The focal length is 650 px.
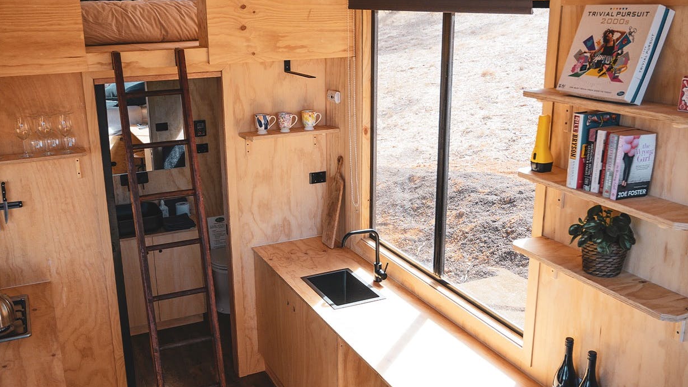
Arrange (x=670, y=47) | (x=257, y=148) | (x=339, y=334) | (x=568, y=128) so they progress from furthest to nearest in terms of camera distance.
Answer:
(x=257, y=148) > (x=339, y=334) > (x=568, y=128) > (x=670, y=47)

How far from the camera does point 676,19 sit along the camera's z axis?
198 cm

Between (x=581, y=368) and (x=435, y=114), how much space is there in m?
1.41

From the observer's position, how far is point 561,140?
2.44 m

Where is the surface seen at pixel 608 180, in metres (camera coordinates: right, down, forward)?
(0.81, -0.04, 2.06)

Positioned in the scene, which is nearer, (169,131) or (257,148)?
(257,148)

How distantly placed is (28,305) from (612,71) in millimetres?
3027

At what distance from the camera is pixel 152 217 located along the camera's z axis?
4930 millimetres

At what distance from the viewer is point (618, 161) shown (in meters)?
2.03

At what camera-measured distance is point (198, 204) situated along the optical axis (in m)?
3.36

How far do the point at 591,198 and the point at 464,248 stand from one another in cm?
118

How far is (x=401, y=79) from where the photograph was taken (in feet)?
11.7

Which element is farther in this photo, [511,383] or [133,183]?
[133,183]

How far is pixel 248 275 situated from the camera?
14.0ft

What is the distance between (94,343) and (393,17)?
263cm

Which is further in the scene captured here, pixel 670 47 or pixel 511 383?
pixel 511 383

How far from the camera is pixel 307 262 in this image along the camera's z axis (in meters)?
3.97

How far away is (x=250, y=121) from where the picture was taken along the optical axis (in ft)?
13.1

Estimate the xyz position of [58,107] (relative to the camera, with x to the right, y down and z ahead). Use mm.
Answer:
(-1592, -478, 3551)

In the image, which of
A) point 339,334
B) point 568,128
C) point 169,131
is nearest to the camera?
point 568,128

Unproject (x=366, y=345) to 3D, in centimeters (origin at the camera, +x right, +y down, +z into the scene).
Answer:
(10, 70, 301)

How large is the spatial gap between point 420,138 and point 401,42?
0.52m

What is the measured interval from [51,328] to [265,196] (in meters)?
1.51
